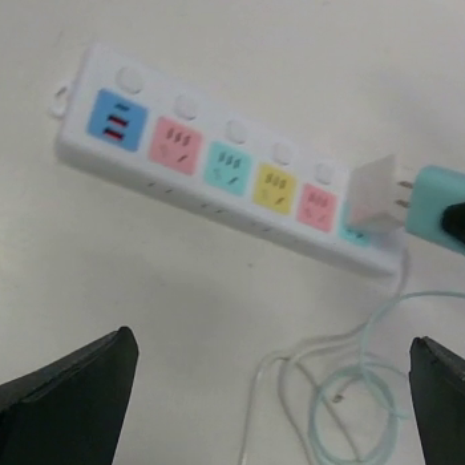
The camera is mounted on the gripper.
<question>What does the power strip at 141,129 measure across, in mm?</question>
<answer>81</answer>
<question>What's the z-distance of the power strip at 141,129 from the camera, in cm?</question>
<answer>35.1</answer>
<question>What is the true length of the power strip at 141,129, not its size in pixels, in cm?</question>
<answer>29.9</answer>
